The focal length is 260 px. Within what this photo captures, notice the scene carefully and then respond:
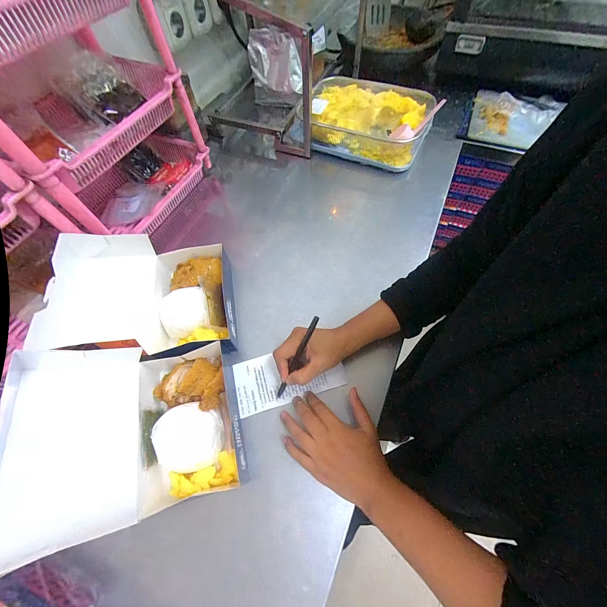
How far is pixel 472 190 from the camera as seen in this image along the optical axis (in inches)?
29.00

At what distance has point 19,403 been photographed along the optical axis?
0.277m

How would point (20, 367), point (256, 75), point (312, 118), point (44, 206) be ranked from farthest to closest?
point (256, 75) → point (312, 118) → point (44, 206) → point (20, 367)

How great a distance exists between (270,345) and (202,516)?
9.08 inches

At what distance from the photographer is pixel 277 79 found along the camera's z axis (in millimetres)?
698

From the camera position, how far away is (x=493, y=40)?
644 mm

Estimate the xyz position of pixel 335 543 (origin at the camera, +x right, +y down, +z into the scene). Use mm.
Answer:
(37, 275, 300)

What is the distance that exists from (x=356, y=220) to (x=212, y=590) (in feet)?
1.962

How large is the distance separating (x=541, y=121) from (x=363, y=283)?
603 mm

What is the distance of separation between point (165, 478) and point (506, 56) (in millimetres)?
1134

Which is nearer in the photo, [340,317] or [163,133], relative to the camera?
[340,317]

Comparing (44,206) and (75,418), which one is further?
(44,206)

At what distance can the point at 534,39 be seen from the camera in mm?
623

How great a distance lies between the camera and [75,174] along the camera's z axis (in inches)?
14.95

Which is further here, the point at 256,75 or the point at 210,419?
the point at 256,75

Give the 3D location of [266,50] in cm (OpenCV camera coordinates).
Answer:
(-9.6, -65.2, 67.2)

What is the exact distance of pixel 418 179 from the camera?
59.4 centimetres

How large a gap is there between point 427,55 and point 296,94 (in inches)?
17.26

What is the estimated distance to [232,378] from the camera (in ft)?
1.285

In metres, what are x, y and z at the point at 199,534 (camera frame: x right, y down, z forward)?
(-0.129, 0.286, 0.322)

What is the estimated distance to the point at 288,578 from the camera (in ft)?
0.964

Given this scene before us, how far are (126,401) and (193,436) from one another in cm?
10.7

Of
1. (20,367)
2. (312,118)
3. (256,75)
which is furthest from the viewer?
(256,75)
